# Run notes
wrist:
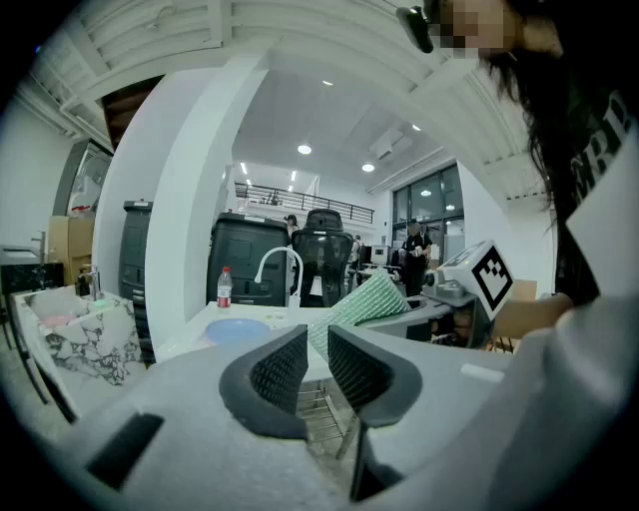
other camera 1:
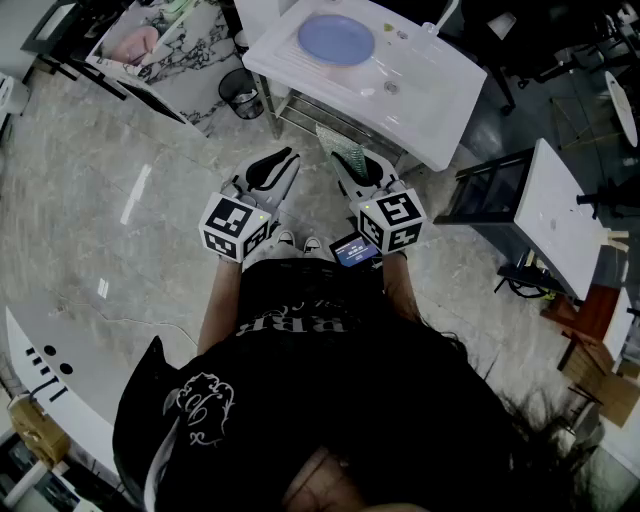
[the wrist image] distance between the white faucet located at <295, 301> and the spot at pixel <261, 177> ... 735 centimeters
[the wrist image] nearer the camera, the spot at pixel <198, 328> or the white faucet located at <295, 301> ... the spot at pixel <198, 328>
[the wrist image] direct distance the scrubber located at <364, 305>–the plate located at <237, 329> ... 63 centimeters
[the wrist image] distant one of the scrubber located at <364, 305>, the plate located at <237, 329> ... the plate
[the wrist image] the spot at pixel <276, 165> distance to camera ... 630 centimeters
